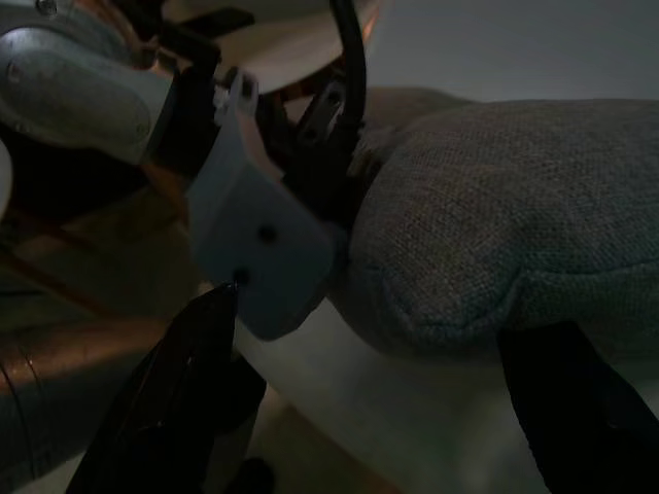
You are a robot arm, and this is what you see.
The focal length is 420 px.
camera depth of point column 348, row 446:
29.1 centimetres
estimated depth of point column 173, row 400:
6.8 centimetres
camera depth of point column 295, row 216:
11.6 centimetres
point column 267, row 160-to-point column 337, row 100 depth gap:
4.1 centimetres
